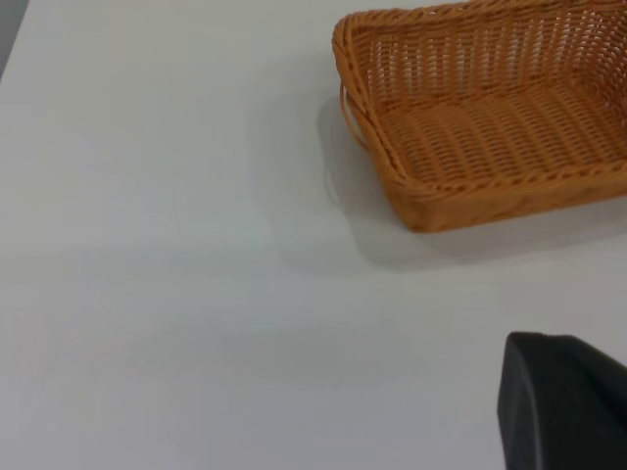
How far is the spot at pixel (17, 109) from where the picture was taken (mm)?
581
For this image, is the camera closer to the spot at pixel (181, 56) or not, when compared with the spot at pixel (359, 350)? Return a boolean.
false
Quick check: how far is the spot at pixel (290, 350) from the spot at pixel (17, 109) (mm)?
367
